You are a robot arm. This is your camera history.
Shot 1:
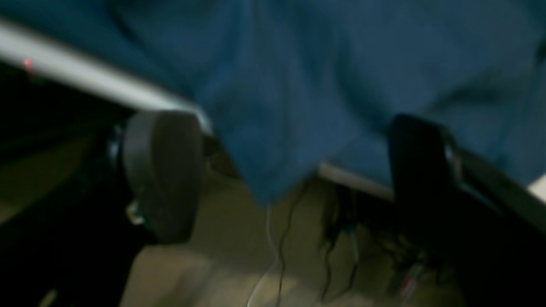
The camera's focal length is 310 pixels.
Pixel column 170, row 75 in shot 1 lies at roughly 149 mm from the camera.
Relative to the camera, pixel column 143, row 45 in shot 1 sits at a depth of 144 mm.
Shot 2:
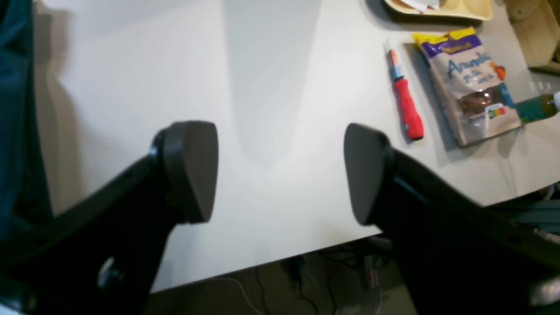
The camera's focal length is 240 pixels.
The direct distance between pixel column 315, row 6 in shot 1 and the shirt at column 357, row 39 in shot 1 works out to 26 mm.
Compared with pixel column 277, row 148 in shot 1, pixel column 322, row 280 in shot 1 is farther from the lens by 888 mm.
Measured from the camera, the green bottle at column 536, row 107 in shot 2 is 367 mm away.
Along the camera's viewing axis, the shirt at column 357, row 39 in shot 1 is 154 mm out.
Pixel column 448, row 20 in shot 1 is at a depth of 156 mm.
